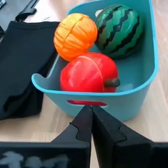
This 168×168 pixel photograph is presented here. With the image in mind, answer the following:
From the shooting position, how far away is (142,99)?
0.416 ft

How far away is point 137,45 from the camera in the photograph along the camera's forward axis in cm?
20.0

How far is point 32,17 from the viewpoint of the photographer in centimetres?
38.4

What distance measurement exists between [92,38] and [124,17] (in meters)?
0.045

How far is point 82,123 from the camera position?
2.86 inches

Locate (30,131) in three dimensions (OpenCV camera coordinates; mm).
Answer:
(-63, 55, 171)

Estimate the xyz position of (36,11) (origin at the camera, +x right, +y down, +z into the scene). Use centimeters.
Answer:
(-12.9, -19.7, 40.3)

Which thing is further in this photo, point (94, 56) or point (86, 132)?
point (94, 56)

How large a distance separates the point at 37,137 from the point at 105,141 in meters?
0.119

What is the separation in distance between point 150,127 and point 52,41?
7.75 inches

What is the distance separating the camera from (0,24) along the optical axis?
2604mm

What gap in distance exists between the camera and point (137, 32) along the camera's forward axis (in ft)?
0.575

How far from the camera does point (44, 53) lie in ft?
0.773

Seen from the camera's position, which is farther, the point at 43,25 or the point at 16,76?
the point at 43,25

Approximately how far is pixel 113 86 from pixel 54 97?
53mm

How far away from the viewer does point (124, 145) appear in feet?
0.168

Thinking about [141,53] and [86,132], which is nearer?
[86,132]

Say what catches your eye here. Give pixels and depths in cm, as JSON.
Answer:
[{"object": "orange ball", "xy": [75, 36], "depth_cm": 16.0}]
